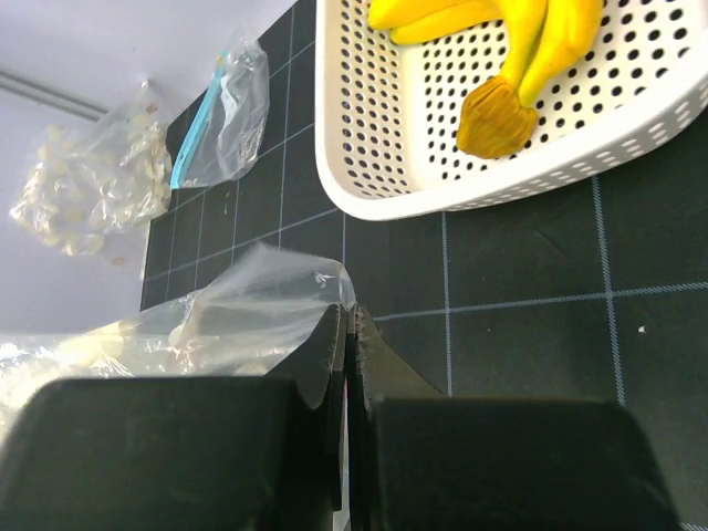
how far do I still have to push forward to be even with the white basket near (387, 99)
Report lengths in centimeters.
24.0 centimetres
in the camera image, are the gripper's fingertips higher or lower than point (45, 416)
higher
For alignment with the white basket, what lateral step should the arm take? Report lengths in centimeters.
right: 2.7 centimetres
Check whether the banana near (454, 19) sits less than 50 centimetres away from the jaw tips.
yep
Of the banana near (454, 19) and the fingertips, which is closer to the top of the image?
the banana near (454, 19)
